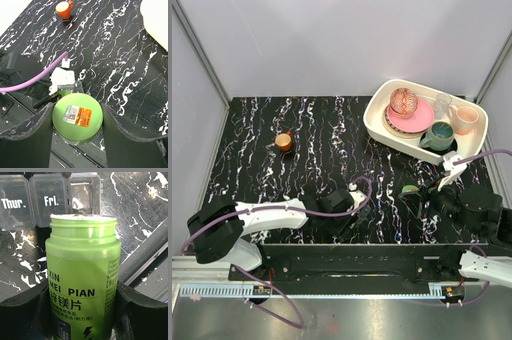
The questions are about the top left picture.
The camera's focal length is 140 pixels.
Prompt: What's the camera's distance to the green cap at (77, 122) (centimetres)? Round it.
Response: 12

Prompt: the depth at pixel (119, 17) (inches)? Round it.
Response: 23

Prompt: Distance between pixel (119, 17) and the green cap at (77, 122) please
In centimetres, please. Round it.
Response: 57

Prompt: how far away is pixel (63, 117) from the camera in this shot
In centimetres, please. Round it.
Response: 13

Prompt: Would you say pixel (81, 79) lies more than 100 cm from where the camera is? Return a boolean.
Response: false

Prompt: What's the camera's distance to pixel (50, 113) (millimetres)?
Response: 122

